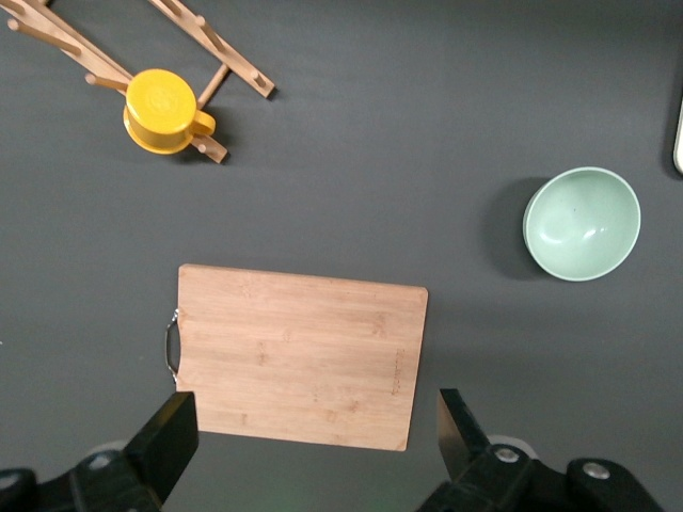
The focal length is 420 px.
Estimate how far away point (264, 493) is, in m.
0.62
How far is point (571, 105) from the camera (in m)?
0.52
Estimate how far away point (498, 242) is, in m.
0.55
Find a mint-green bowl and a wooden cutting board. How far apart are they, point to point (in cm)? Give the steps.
Mint-green bowl: pixel (582, 218), depth ≈ 52.8 cm
Wooden cutting board: pixel (292, 357), depth ≈ 56.9 cm
Gap in the image plane ≈ 42.1 cm
Depth gap = 56.9 - 52.8 = 4.1 cm
Total distance = √(gap in the image plane² + depth gap²) = √(42.1² + 4.1²) = 42.3 cm
